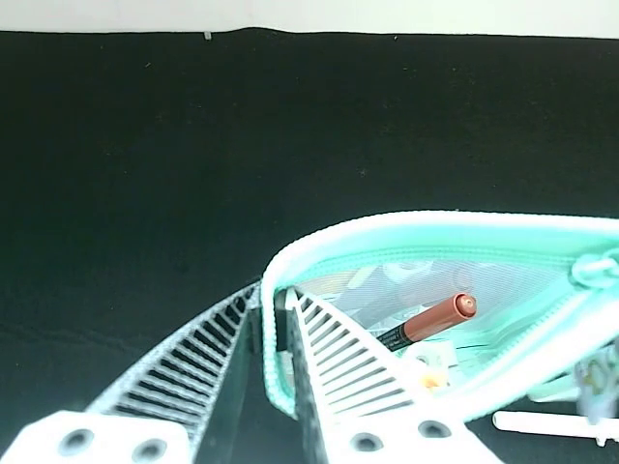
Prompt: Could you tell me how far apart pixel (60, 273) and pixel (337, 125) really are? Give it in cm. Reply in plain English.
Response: Between pixel (60, 273) and pixel (337, 125), the distance is 20.1 cm.

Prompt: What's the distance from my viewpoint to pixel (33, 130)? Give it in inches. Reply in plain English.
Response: Looking through the camera, pixel (33, 130) is about 11.5 in away.

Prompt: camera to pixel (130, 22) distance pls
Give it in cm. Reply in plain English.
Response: The distance between the lens and pixel (130, 22) is 30.9 cm.

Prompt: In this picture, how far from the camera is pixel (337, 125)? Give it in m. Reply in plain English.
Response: The distance between the lens and pixel (337, 125) is 0.294 m.

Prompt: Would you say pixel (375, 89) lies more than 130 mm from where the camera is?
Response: Yes.

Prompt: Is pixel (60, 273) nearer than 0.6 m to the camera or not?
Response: Yes.

